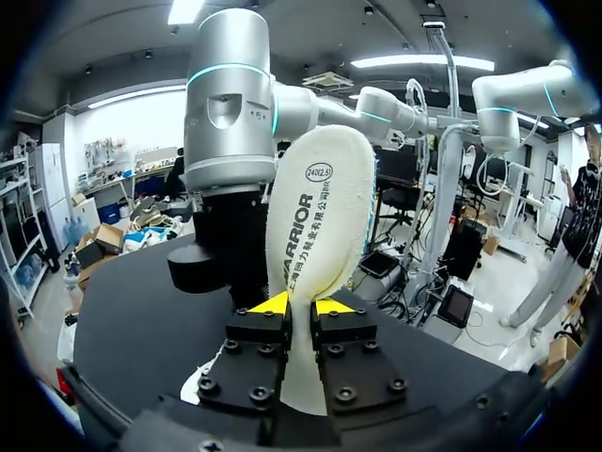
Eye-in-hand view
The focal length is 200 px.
Length of the straight line joining the point at (170,77) and the point at (254,116) in inches? Return JSON. -> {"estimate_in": 196}
the point at (193,115) further than 3 inches from cam
Return JSON. -> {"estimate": true}
The point at (441,228) or the point at (231,187), farther from camera? Return JSON. -> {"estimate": "point at (441,228)"}
Quick sanity check: the point at (236,121) more than 9 inches out from the camera? Return JSON. -> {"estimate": false}
Would you say the point at (170,77) is behind the point at (390,229), depth-wise, from the camera's view? Return JSON. -> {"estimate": true}
